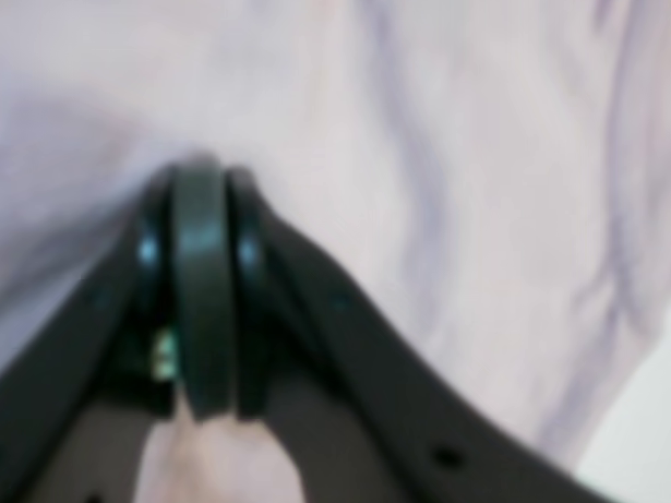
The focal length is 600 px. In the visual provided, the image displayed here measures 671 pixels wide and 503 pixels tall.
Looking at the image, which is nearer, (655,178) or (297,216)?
(297,216)

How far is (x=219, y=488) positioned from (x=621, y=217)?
0.120m

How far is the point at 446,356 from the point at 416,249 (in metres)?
0.028

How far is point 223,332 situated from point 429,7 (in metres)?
0.082

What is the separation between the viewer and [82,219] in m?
0.103

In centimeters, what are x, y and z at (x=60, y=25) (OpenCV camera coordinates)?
(-4.7, -3.9, 9.6)

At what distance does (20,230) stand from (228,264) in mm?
40

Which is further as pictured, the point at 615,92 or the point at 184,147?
the point at 615,92

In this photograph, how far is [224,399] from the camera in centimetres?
9.7

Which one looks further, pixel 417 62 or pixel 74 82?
pixel 417 62

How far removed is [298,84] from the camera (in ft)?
0.389

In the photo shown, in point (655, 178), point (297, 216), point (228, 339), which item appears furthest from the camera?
point (655, 178)

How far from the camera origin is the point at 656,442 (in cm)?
19.2

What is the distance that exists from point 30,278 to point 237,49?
5.7 cm

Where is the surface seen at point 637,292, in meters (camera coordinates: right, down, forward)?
(0.078, 0.011, 0.176)

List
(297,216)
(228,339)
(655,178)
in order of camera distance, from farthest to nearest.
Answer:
(655,178)
(297,216)
(228,339)

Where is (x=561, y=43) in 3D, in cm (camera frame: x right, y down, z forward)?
(5.0, -4.7, 14.8)

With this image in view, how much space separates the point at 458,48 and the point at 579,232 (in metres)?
0.058

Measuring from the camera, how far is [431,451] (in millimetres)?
62

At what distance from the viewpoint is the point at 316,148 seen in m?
0.123

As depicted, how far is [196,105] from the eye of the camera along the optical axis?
0.360 feet

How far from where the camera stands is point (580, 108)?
6.07 inches

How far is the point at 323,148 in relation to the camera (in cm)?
12.4
